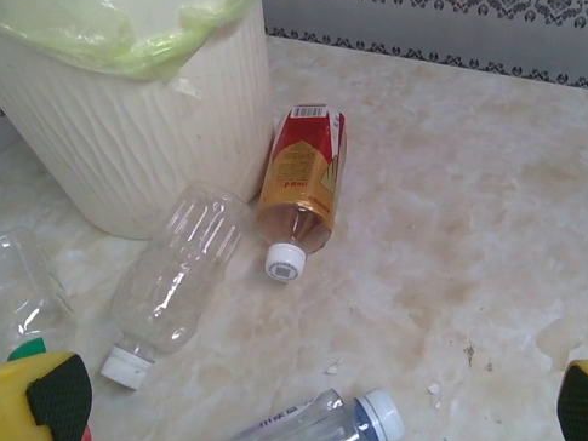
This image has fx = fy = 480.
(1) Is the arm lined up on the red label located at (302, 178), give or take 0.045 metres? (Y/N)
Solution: N
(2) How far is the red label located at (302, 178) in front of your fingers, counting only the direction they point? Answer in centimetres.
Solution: Close to 30.0 centimetres.
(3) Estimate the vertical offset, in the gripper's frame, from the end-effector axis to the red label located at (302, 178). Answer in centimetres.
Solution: Move 8.3 centimetres down.
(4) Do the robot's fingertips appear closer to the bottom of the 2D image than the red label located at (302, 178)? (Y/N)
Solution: Y.
